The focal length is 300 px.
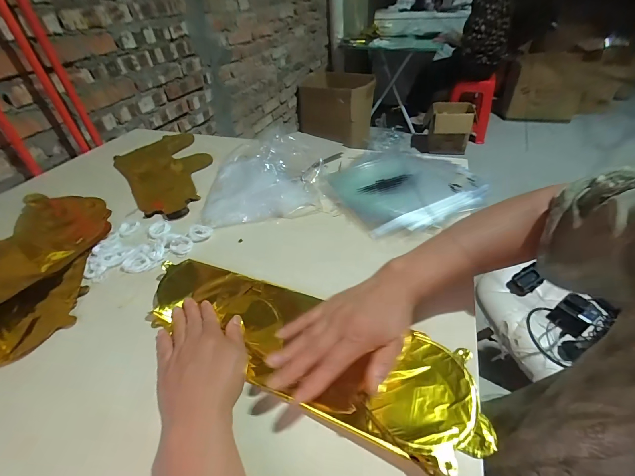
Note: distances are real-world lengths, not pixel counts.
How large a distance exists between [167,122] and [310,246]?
3.354 ft

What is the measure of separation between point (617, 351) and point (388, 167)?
46.7 centimetres

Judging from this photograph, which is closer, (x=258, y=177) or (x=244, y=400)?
(x=244, y=400)

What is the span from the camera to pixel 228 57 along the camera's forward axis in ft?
4.680

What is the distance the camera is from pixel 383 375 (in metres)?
0.267

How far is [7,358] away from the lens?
35.8 centimetres

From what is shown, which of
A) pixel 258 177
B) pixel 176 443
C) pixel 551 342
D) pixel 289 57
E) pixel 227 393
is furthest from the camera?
pixel 289 57

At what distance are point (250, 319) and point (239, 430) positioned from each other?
0.122 metres

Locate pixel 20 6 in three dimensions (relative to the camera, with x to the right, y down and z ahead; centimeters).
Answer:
(-70.7, -55.2, 70.4)

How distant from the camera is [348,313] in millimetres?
303

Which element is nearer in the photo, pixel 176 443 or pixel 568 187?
pixel 176 443

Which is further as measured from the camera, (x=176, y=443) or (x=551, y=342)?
(x=551, y=342)

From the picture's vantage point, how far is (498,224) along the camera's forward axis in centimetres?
35.5

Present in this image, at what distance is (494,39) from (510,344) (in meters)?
2.462

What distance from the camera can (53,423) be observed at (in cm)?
30.9

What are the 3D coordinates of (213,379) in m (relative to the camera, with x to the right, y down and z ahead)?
(-0.103, 0.140, 0.293)

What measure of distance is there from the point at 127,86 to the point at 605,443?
1345mm

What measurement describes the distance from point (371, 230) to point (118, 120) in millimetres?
983

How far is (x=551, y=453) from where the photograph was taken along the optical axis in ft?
0.815

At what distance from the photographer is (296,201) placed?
0.562 metres

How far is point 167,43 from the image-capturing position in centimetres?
112.5

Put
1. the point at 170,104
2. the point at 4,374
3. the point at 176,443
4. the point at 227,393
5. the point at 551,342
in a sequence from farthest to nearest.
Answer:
the point at 170,104, the point at 551,342, the point at 4,374, the point at 227,393, the point at 176,443

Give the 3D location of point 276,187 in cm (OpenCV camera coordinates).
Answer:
(-7.8, -9.4, 55.4)
